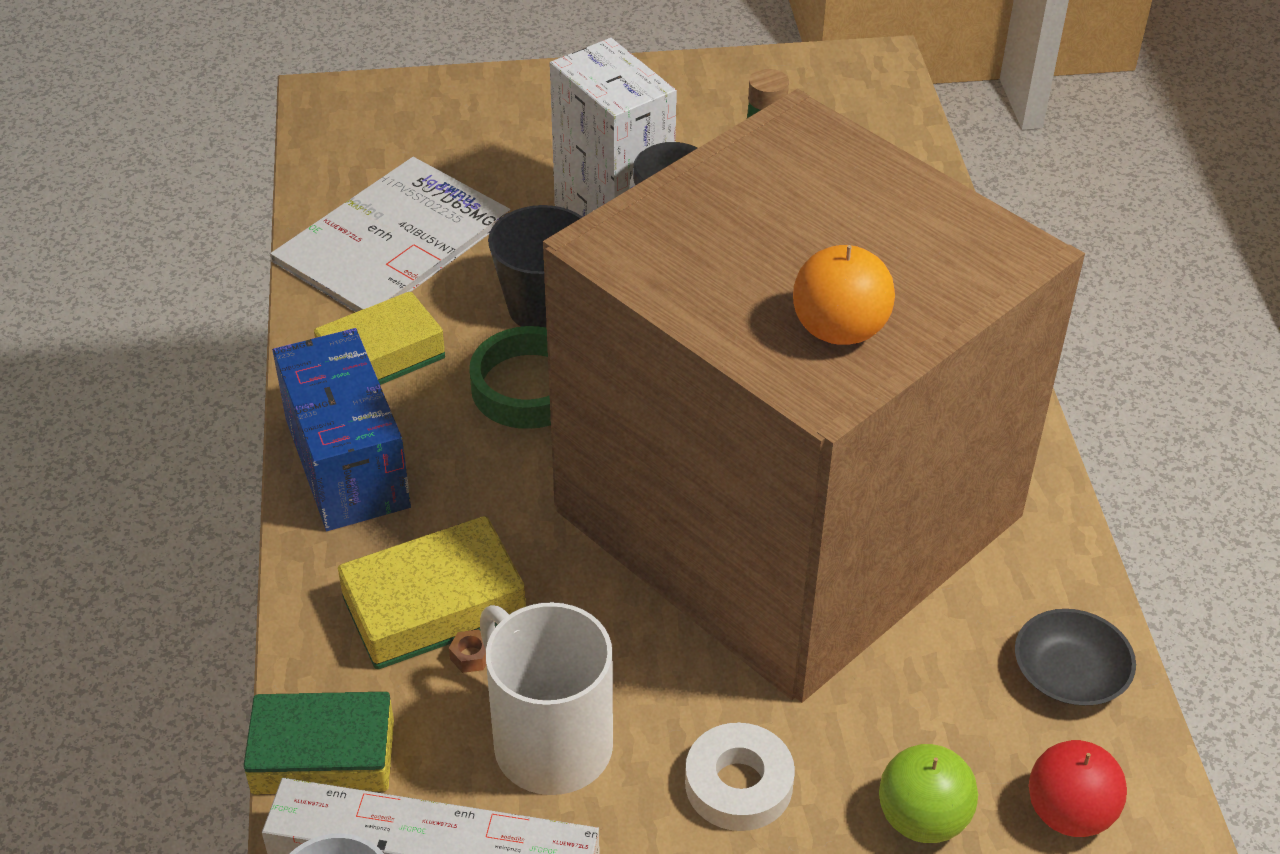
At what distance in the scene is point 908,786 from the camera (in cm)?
112.7

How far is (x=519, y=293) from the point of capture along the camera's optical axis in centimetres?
145.9

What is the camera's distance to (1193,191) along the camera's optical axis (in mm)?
2756

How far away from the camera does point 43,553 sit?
88.17 inches

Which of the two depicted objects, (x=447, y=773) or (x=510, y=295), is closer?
(x=447, y=773)

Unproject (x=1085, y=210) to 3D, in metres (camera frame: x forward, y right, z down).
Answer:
(2.722, 0.676, -0.328)

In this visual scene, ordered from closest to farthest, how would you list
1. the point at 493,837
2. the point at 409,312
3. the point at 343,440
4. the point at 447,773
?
the point at 493,837 < the point at 447,773 < the point at 343,440 < the point at 409,312

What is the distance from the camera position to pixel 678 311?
1.129 m

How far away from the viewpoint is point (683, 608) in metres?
1.285

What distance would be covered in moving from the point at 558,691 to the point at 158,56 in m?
2.074

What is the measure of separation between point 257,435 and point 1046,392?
1.380 m

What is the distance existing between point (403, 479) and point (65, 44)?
1.979m

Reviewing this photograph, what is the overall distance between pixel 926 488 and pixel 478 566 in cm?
32.1

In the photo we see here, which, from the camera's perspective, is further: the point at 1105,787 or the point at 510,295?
the point at 510,295

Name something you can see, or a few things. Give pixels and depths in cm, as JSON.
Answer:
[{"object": "sponge", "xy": [320, 740], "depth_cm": 117.3}]

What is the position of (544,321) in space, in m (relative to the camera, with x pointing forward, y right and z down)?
(1.483, -0.079, -0.087)

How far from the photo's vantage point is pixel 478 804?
117.7cm

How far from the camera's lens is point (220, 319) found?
8.339 feet
